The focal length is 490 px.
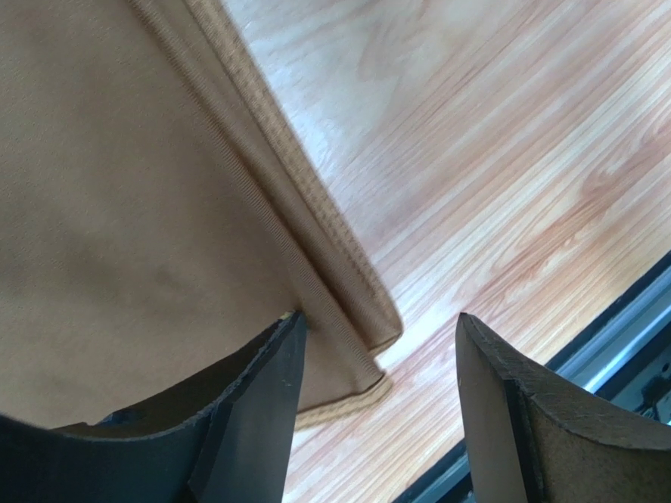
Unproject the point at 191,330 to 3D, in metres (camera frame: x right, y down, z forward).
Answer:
(-0.047, 0.026, 0.165)

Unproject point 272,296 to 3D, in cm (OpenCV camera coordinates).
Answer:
(-2.1, 1.6, 17.2)

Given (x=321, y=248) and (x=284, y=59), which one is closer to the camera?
(x=284, y=59)

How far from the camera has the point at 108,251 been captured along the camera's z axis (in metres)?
0.147

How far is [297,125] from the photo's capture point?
0.154 meters

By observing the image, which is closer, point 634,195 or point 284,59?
point 284,59

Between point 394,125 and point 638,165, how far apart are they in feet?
0.434

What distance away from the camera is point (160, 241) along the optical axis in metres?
0.151

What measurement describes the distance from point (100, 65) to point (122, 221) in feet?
0.135

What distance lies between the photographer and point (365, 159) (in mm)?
166

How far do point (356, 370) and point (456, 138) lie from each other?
0.098 m

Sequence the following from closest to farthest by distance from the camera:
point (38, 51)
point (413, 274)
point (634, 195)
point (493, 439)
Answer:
1. point (493, 439)
2. point (38, 51)
3. point (413, 274)
4. point (634, 195)

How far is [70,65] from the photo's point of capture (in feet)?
0.419

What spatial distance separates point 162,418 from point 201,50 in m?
0.102

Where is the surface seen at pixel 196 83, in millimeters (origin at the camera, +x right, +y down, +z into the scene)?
(-38, -46, 139)

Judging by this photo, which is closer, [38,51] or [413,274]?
[38,51]

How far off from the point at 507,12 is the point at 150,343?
6.38 inches

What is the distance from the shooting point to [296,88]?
0.490 feet

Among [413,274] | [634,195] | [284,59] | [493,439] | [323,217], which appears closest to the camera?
[493,439]

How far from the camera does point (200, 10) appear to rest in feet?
0.438

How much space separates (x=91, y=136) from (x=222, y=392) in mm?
85

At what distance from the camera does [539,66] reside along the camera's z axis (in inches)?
6.99

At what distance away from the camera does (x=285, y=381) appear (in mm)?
116
